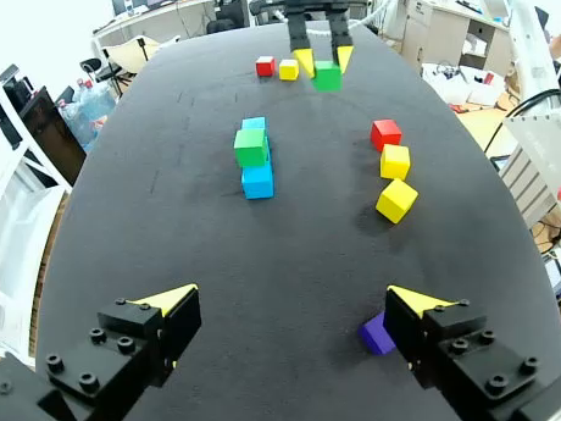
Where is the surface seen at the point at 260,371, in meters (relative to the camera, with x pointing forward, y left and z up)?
(0.191, 0.019, -0.140)

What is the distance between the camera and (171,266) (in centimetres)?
25.2

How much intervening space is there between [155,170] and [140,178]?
0.083 feet

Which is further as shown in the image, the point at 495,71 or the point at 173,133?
the point at 495,71

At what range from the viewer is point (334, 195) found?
0.938ft

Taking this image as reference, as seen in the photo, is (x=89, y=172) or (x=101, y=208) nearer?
(x=101, y=208)

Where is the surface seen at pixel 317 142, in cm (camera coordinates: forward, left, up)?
(33.7, -5.0, 9.2)

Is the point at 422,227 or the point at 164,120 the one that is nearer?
the point at 422,227

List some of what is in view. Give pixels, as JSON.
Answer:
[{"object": "purple cube", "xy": [378, 333]}]

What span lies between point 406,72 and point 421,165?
28.8cm

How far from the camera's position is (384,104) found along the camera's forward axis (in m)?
0.38

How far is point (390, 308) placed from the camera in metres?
0.10

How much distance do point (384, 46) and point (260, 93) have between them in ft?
1.27

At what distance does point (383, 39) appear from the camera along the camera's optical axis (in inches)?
84.49

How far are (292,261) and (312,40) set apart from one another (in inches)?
22.81

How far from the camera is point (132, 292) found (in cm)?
23.7

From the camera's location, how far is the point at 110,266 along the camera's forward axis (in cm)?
25.5

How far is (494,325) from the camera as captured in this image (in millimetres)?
177
